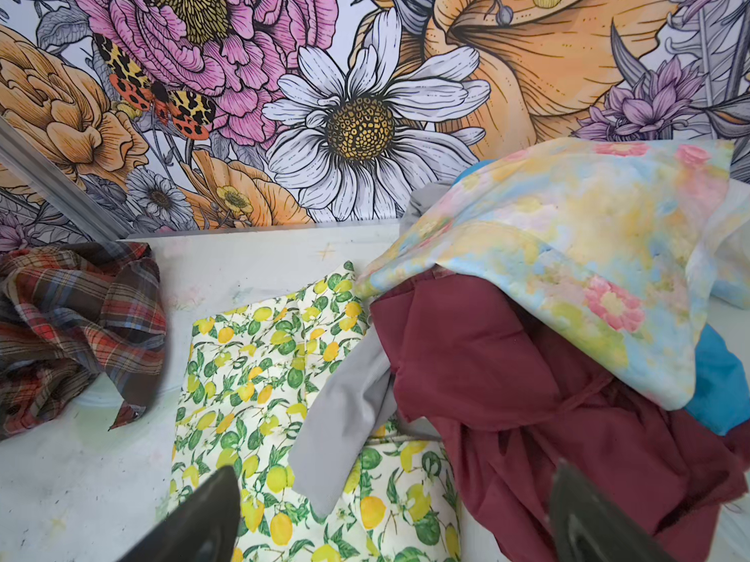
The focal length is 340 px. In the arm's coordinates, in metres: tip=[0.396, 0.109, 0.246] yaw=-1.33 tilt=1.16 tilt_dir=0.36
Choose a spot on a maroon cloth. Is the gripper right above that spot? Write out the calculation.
Maroon cloth: at (521, 402)
Where the gripper would land: (468, 547)
Error right in the image: about 0.053 m
Error up in the image: about 0.066 m
Image right, in the arm's axes = (cos(yaw), sin(yaw)) = (cos(-1.33), sin(-1.33)) = (0.238, -0.971)
Image up, in the arm's axes = (-sin(yaw), cos(yaw)) = (0.971, 0.238)
Move = error right * image right + error up * image up = 0.053 * (0.238, -0.971) + 0.066 * (0.971, 0.238) = (0.077, -0.036) m
New position = tip + move = (0.396, 0.109) + (0.077, -0.036) = (0.473, 0.073) m
Distance to move = sqrt(0.077^2 + (-0.036)^2) = 0.085 m
Lined up (within 0.02 m)? 0.085 >= 0.02, so no
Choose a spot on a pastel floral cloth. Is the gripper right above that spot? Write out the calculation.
Pastel floral cloth: at (595, 227)
Where the gripper would land: (468, 547)
Error right in the image: about 0.136 m
Error up in the image: about 0.181 m
Image right, in the arm's axes = (cos(yaw), sin(yaw)) = (cos(-1.33), sin(-1.33)) = (0.238, -0.971)
Image up, in the arm's axes = (-sin(yaw), cos(yaw)) = (0.971, 0.238)
Move = error right * image right + error up * image up = 0.136 * (0.238, -0.971) + 0.181 * (0.971, 0.238) = (0.208, -0.089) m
New position = tip + move = (0.396, 0.109) + (0.208, -0.089) = (0.604, 0.020) m
Distance to move = sqrt(0.208^2 + (-0.089)^2) = 0.226 m
Lined up (within 0.02 m)? 0.226 >= 0.02, so no
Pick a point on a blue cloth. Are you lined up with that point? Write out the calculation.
Blue cloth: at (720, 406)
Where the gripper would land: (468, 547)
Error right in the image: about 0.189 m
Error up in the image: about 0.067 m
Image right, in the arm's axes = (cos(yaw), sin(yaw)) = (cos(-1.33), sin(-1.33)) = (0.238, -0.971)
Image up, in the arm's axes = (-sin(yaw), cos(yaw)) = (0.971, 0.238)
Move = error right * image right + error up * image up = 0.189 * (0.238, -0.971) + 0.067 * (0.971, 0.238) = (0.110, -0.168) m
New position = tip + move = (0.396, 0.109) + (0.110, -0.168) = (0.506, -0.059) m
Distance to move = sqrt(0.110^2 + (-0.168)^2) = 0.201 m
Lined up (within 0.02 m)? 0.201 >= 0.02, so no
